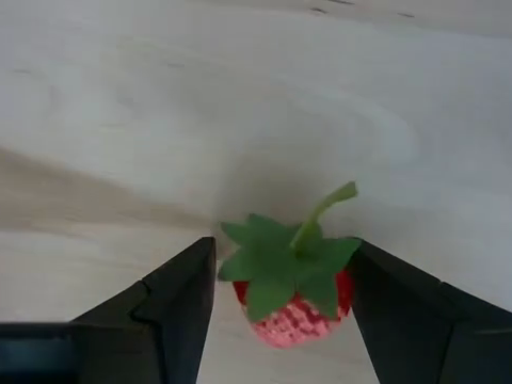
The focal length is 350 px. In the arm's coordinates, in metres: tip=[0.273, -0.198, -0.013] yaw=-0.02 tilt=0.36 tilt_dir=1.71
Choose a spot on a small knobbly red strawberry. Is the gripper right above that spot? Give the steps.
Small knobbly red strawberry: at (297, 304)
Going straight down, the gripper lands at: (287, 255)
Gap right in the picture ~ 0.002 m
Gap up in the picture ~ -0.011 m
Picture right, in the arm's axes = (cos(yaw), sin(yaw)) = (cos(-0.02), sin(-0.02)) = (1.000, -0.020)
Picture up, in the arm's axes = (-sin(yaw), cos(yaw)) = (0.020, 1.000)
Move = gap right * picture right + gap up * picture up = 0.002 * (1.000, -0.020) + (-0.011) * (0.020, 1.000) = (0.002, -0.011) m
New position = tip + move = (0.273, -0.198) + (0.002, -0.011) = (0.275, -0.209) m
Length of the move = sqrt(0.002**2 + (-0.011)**2) = 0.011 m
Lined up (within 0.02 m)? 0.011 < 0.02, so yes
